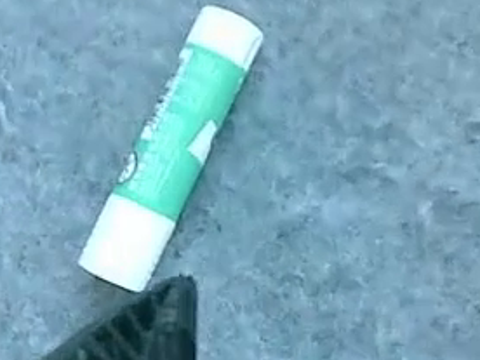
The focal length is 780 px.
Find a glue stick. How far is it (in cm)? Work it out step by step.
Location: (169, 145)
Edges: (108, 282), (235, 15)
Size in pixels = √((235 - 108)² + (282 - 15)²) = 296 px
Real size ≈ 8.1 cm
Depth = focal length · real size / size in pixels = 780 · 8.1 / 296 = 21.3 cm
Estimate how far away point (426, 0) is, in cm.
22.3
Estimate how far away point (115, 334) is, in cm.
11.2
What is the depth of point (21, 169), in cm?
24.5
